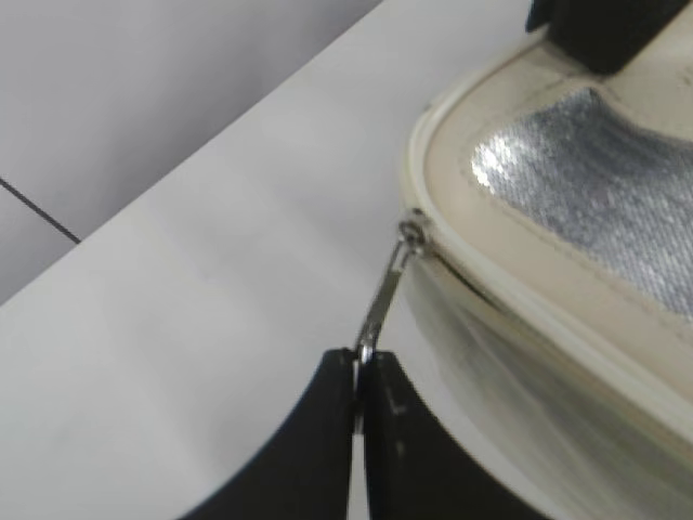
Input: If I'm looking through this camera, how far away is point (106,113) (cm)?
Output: Approximately 33.7 cm
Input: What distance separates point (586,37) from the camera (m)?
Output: Approximately 0.124 m
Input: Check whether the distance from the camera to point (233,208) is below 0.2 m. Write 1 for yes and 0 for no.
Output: 0
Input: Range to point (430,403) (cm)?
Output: Approximately 22.9 cm
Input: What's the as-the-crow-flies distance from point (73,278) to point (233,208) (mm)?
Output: Approximately 102 mm
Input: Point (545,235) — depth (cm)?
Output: Approximately 10.6 cm
